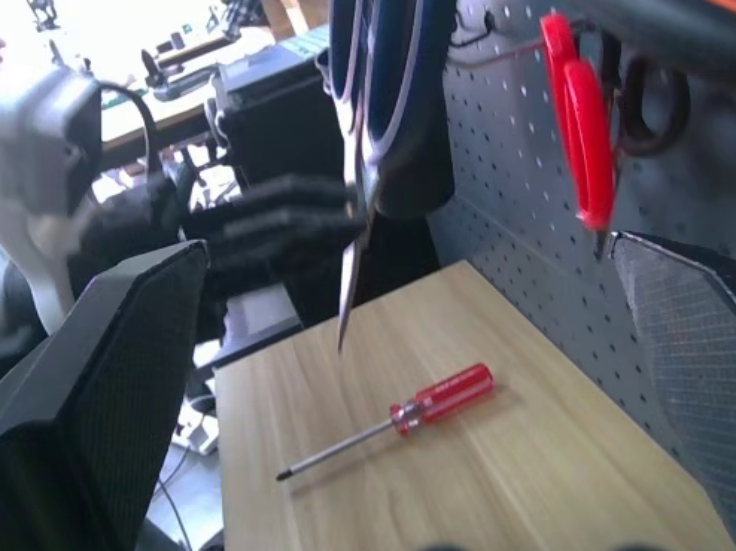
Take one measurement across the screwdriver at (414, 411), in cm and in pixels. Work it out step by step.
Physical size ≈ 17.8 cm
Edge pixels: (276, 478), (492, 375)
Size in pixels = √((492 − 276)² + (478 − 375)²) = 239 px
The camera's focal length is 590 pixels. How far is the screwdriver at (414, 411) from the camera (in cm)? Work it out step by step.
Distance from the camera = focal length × physical size / size in pixels = 590 × 17.8 / 239 = 43.9 cm
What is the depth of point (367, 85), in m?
0.191
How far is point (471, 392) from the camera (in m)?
0.438
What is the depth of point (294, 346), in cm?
58.3
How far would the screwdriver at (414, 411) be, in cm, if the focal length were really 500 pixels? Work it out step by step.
Distance from the camera = focal length × physical size / size in pixels = 500 × 17.8 / 239 = 37.2 cm
